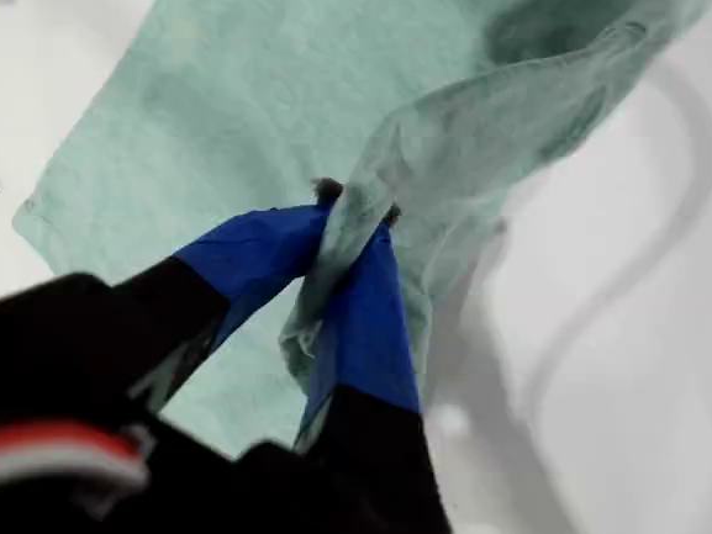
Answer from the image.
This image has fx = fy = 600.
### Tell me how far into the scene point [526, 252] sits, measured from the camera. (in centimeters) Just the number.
24.4

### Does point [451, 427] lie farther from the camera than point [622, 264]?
yep

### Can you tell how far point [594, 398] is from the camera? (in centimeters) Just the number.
24.4

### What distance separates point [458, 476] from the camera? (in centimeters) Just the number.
27.1

